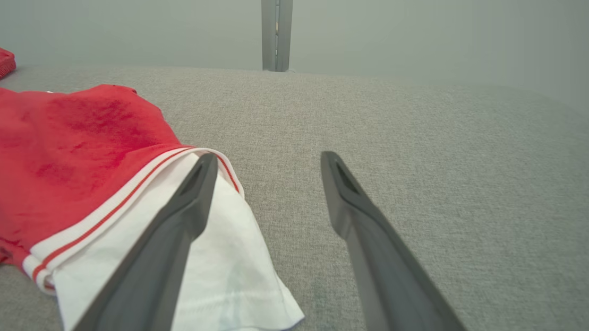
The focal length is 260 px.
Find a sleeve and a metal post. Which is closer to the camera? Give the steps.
Sleeve: pixel (216, 267), depth ≈ 14.6 cm
Metal post: pixel (278, 7), depth ≈ 63.9 cm
Compare the depths: 14.6 < 63.9
Closer to the camera: sleeve
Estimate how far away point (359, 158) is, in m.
0.237
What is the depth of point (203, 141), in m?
0.255
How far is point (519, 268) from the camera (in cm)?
16.0
